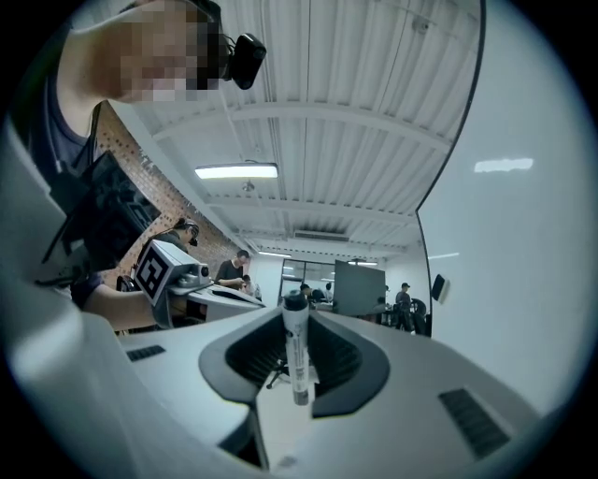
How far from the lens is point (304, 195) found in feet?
8.430

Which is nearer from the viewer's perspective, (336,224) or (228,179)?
(228,179)

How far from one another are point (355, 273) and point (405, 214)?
1.996 metres

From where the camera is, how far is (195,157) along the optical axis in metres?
1.820

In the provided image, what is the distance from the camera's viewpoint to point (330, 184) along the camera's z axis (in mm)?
2241

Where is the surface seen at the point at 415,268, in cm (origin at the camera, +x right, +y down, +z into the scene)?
(361.2, 94.1, 359.2)

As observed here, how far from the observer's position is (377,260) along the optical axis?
4590 millimetres

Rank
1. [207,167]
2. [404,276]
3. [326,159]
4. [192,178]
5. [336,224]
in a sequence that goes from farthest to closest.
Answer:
[404,276] → [336,224] → [192,178] → [326,159] → [207,167]

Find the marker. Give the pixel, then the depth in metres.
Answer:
(296,348), 0.089 metres

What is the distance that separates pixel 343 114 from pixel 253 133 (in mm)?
1093

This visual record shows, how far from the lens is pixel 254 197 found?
2763 mm

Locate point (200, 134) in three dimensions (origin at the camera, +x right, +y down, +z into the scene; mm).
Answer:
(-1347, -1421, 1451)

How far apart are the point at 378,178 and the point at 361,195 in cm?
46.8

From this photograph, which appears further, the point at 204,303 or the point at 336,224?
the point at 336,224

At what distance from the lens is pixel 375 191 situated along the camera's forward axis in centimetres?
220.8

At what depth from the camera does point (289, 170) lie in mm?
2061

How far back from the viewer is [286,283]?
4594mm

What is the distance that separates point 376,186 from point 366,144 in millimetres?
832
